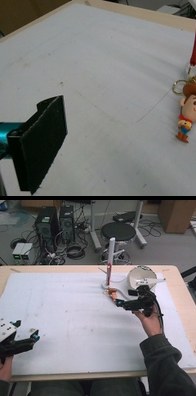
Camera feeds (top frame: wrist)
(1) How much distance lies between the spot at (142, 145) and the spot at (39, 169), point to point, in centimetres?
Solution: About 15.6 cm
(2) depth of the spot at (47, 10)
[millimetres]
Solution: About 1745 mm
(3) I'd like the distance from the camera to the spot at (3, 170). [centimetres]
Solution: About 24.3 cm
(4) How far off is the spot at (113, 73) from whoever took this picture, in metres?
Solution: About 0.308 m
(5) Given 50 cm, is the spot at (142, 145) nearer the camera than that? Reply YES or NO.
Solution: YES
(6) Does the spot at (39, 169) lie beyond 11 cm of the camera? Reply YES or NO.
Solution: NO
